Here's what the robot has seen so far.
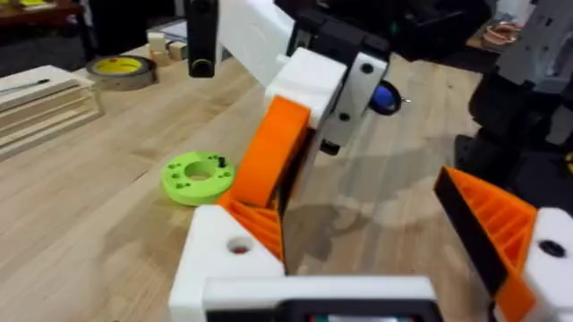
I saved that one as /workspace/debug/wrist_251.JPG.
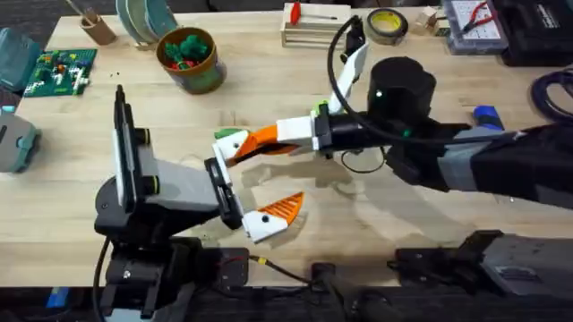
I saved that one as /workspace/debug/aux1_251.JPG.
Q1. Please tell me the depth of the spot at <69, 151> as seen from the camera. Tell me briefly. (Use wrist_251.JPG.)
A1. Around 43.3 cm.

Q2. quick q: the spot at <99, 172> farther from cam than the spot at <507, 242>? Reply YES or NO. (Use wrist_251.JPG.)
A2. YES

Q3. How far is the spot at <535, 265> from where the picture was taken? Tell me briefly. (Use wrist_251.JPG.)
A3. Somewhere near 10.5 cm.

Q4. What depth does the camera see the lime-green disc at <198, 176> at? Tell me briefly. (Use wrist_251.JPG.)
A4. Approximately 41.3 cm.

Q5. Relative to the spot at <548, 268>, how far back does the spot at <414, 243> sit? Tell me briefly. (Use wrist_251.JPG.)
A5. Roughly 26.3 cm.

